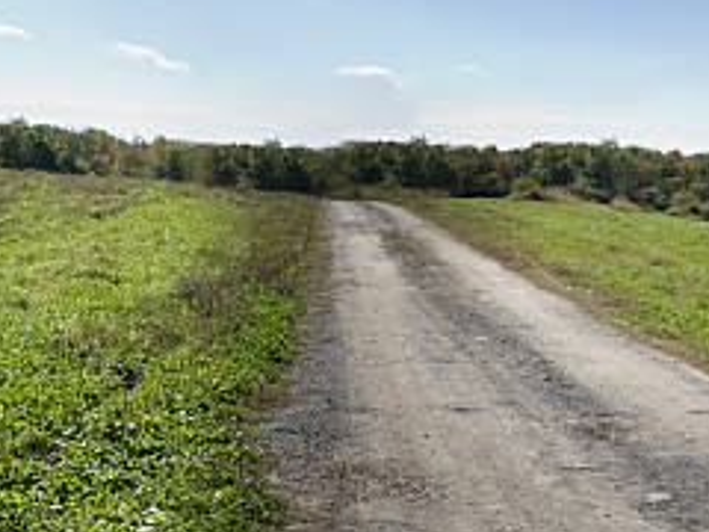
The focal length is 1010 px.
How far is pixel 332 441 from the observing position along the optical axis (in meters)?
10.4

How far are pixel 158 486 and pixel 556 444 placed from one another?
4.43 metres

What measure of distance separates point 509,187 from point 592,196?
6227 millimetres

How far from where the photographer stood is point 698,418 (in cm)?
1233

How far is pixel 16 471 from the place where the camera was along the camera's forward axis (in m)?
8.18

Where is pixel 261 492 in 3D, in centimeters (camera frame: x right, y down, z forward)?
(-81, 189, 861)

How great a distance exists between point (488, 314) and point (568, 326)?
1518mm

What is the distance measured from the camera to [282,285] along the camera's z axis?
21340 mm

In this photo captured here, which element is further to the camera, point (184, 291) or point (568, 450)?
point (184, 291)

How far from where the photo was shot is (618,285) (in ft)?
78.8

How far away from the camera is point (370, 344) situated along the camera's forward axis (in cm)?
1573

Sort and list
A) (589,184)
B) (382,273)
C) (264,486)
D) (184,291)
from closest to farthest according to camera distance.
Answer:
1. (264,486)
2. (184,291)
3. (382,273)
4. (589,184)

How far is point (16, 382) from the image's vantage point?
1097 centimetres

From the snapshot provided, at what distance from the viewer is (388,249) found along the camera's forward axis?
30.9 m

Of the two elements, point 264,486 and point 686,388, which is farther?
point 686,388

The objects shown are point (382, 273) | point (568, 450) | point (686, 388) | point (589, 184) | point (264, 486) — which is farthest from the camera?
point (589, 184)

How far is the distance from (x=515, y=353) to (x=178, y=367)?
5443 millimetres

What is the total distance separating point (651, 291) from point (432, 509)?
1574 cm

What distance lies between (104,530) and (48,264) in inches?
575

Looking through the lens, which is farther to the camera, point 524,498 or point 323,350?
point 323,350

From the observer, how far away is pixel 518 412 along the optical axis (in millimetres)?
12048

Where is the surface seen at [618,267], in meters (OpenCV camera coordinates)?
(6.85, -0.02, 27.88)

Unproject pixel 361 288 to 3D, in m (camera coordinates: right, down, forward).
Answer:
(0.10, 0.46, 22.10)
